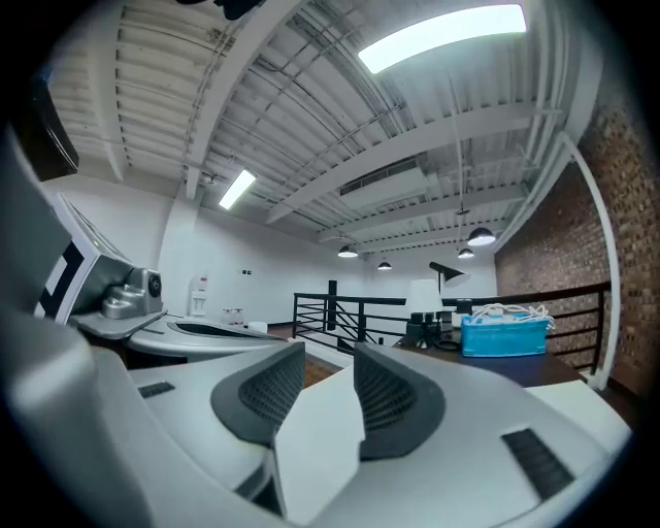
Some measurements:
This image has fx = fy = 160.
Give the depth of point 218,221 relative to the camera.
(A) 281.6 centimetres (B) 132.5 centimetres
A

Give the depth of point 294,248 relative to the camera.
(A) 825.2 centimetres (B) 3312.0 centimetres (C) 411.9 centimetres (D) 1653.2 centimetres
C

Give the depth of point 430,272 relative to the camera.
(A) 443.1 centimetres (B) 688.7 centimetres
A

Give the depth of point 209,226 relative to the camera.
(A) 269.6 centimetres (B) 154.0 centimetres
A

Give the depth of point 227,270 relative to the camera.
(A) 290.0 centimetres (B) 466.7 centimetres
A

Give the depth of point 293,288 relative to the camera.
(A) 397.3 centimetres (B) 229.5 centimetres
A

